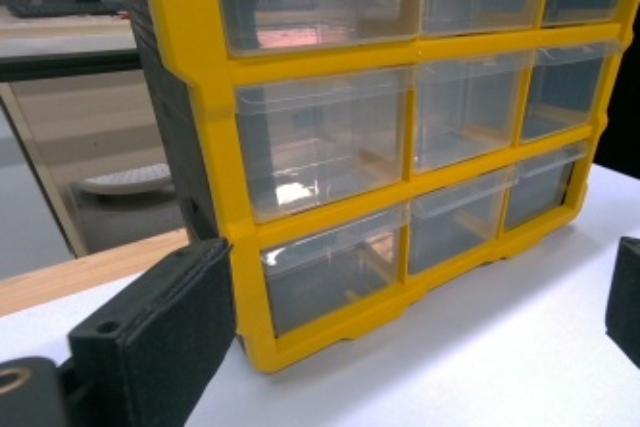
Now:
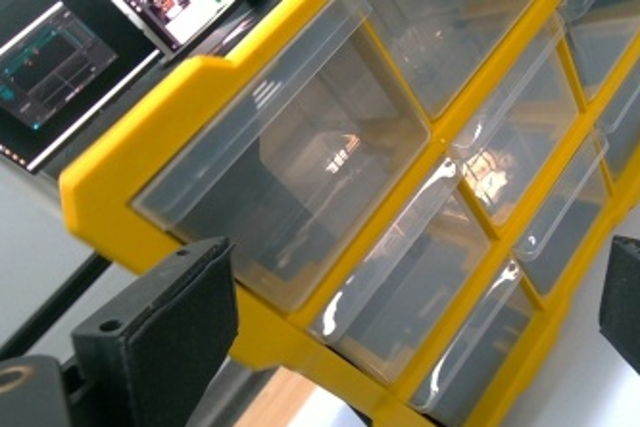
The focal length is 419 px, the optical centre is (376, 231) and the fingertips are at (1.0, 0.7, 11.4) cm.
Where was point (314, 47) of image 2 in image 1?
out of view
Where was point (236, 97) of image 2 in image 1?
out of view
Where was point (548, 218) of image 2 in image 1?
[450, 199]
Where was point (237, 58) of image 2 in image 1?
out of view
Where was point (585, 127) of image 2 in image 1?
[509, 158]
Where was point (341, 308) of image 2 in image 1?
[271, 95]
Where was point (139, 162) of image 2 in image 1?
out of view
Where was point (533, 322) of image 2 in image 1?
[389, 289]
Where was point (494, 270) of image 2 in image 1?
[392, 201]
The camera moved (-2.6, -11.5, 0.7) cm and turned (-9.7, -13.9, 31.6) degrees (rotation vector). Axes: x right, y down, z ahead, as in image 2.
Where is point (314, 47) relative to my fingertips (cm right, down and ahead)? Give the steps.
In image 1: out of view, so can't triangulate
Depth ≈ 16.0 cm
Right of the camera = (x - centre x) * depth / focal length = (314 - 376) * 16.0 / 419 = -2.4 cm
Down from the camera = (y - centre y) * depth / focal length = (47 - 231) * 16.0 / 419 = -7.0 cm
From the fingertips = (right, down, depth) - fingertips = (-2.4, -7.0, 16.0) - (1.0, 0.7, 11.4) = (-3.4, -7.7, 4.6) cm
Is that point where the fingertips would close? no
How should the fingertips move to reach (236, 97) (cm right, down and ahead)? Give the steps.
In image 1: out of view, so can't triangulate
Depth ≈ 14.8 cm
Right of the camera = (x - centre x) * depth / focal length = (236 - 376) * 14.8 / 419 = -4.9 cm
Down from the camera = (y - centre y) * depth / focal length = (97 - 231) * 14.8 / 419 = -4.7 cm
From the fingertips = (right, down, depth) - fingertips = (-4.9, -4.7, 14.8) - (1.0, 0.7, 11.4) = (-5.9, -5.4, 3.4) cm
Is that point where the fingertips would close? no
